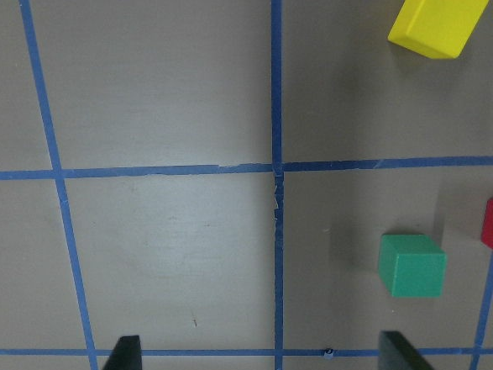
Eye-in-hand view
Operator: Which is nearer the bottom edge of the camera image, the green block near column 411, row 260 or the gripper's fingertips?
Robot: The gripper's fingertips are closer to the bottom edge than the green block near column 411, row 260.
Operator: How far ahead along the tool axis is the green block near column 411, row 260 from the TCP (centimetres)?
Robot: 22.5 cm or so.
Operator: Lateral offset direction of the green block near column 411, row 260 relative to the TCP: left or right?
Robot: Right!
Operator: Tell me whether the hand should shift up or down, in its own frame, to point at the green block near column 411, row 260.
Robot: Shift down.
